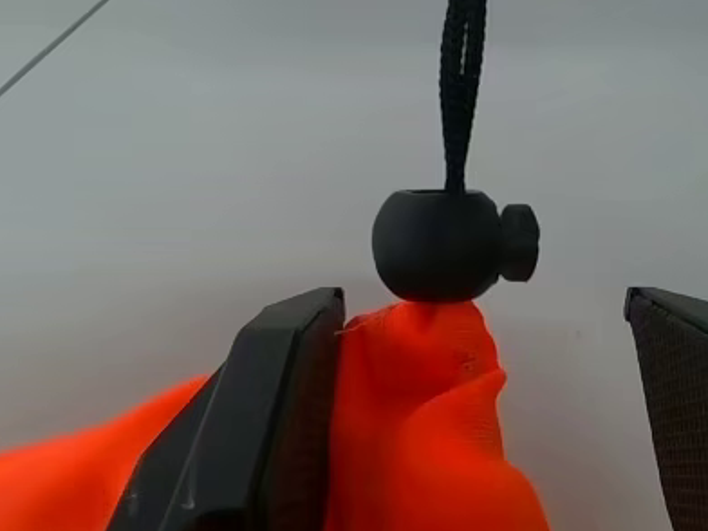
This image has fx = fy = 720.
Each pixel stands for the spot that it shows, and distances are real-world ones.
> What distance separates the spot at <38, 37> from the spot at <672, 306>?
about 20.5 cm
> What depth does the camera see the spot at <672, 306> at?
about 9.1 cm
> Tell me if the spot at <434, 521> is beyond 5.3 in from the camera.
no
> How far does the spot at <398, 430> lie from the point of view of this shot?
about 9.0 cm
